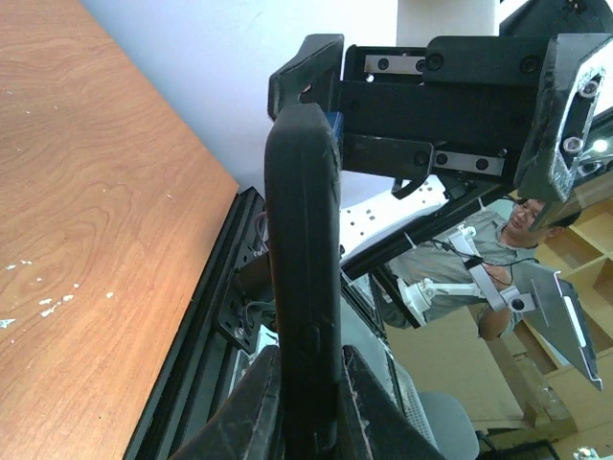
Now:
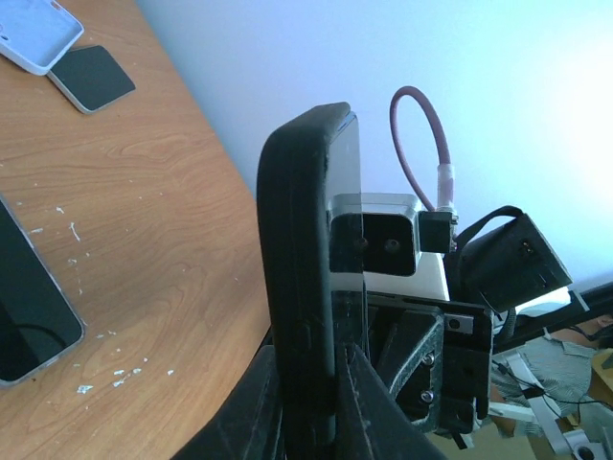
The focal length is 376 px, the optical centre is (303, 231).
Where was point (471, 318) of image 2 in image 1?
moved
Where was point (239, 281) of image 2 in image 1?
[173, 198]
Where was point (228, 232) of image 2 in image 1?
[150, 148]
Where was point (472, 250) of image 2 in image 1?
moved
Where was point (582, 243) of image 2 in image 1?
hidden
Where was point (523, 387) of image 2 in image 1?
[465, 259]
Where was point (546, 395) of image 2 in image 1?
[484, 262]
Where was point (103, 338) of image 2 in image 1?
[16, 269]
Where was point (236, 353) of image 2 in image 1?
[182, 269]
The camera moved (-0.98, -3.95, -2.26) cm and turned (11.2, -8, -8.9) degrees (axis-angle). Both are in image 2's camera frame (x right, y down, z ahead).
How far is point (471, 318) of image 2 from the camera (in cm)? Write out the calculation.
In image 1: it moved, so can't triangulate
Estimated depth ≈ 20.7 cm
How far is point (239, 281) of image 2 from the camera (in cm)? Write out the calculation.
In image 1: (173, 198)
Lens distortion: small
Corrected for the turn = (173, 198) rotated by (-11.2, 8, 8.9) degrees = (230, 256)
Shift in y = 256 − 281 = -25 px
Pixels from centre = 256 − 231 = 25 px
Depth = (focal length × move down − pixels from centre × move ahead) / shift = (376 × (-3.95) − 25 × (-2.26)) / (-25) = (-1485.2 − (-56.5)) / (-25) = -1428.7 / (-25) = 57.1 cm
